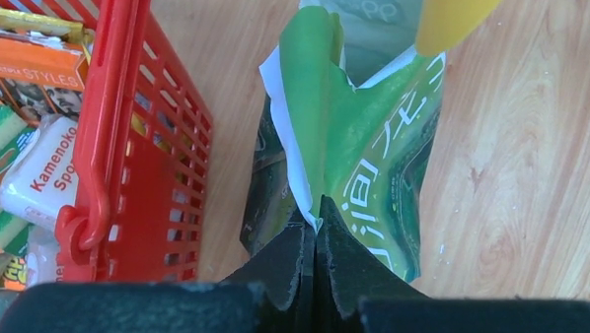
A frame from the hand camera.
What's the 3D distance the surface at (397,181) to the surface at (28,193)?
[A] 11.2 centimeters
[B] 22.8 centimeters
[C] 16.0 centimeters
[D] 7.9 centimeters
B
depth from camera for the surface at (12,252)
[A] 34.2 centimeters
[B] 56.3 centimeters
A
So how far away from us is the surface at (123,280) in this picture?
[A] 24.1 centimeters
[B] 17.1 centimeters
A
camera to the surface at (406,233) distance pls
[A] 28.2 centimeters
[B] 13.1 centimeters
A
